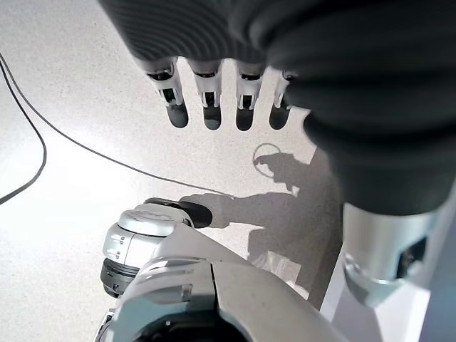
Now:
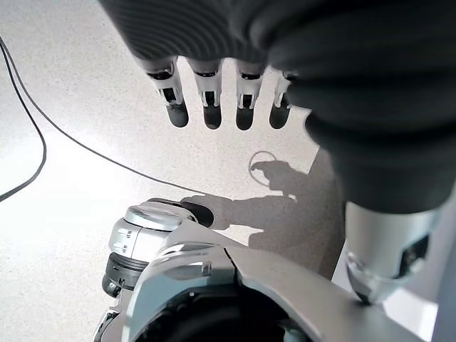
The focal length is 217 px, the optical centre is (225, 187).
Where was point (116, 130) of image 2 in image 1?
[112, 131]
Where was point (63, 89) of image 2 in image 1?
[57, 91]
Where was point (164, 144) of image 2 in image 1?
[161, 144]
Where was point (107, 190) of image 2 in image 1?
[105, 192]
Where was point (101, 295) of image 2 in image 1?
[103, 295]
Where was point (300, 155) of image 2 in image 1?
[300, 151]
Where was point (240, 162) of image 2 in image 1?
[238, 160]
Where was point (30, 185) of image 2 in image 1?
[30, 187]
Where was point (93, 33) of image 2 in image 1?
[85, 33]
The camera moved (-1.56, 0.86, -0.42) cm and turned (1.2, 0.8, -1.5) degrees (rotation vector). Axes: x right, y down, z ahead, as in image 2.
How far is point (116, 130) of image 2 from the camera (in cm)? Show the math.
Match in image 1: (112, 131)
Lens distortion: small
With the camera's turn undone = (112, 131) rotated by (-1.2, -0.8, 1.5) degrees = (110, 132)
Shift in x = 110 - 116 = -6 px, too small to triangulate
Estimated depth ≈ 61.9 cm
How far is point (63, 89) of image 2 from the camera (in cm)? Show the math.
Match in image 1: (57, 91)
Lens distortion: small
With the camera's turn undone = (57, 91) rotated by (-1.2, -0.8, 1.5) degrees = (56, 91)
Shift in x = 56 - 63 = -7 px, too small to triangulate
Estimated depth ≈ 59.5 cm
